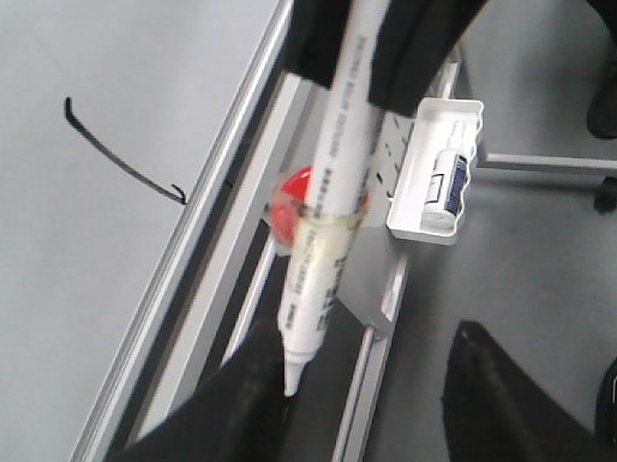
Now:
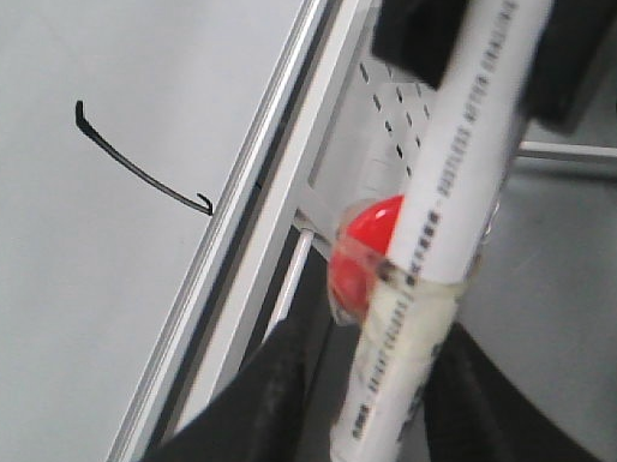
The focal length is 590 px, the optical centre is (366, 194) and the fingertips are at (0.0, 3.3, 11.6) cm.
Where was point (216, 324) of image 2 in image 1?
[187, 314]
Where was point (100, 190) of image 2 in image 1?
[85, 176]
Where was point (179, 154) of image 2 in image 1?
[157, 149]
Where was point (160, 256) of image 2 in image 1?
[137, 239]
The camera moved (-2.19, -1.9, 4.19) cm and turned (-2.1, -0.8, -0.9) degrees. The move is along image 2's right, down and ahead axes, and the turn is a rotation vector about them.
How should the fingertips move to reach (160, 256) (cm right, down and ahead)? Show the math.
In image 1: (137, 239)
Lens distortion: small
With the camera's turn undone = (137, 239) rotated by (2.1, 0.8, 0.9) degrees = (146, 214)
Parallax in y = 214 - 256 = -42 px
Pixels from centre = 214 - 194 = 20 px
Depth = (focal length * move down - pixels from centre * move ahead) / parallax = (590 * (-1.9) - 20 * 4.19) / (-42) = (-1121 - 83.8) / (-42) = -1204.8 / (-42) = 28.7 cm
Right of the camera = (x - centre x) * depth / focal length = (160 - 366) * 28.7 / 590 = -10.0 cm
Down from the camera = (y - centre y) * depth / focal length = (256 - 194) * 28.7 / 590 = 3.0 cm
From the fingertips = (right, down, depth) - fingertips = (-10.0, 3.0, 28.7) - (0.0, 3.3, 11.6) = (-10.0, -0.3, 17.1) cm
Between the fingers? no
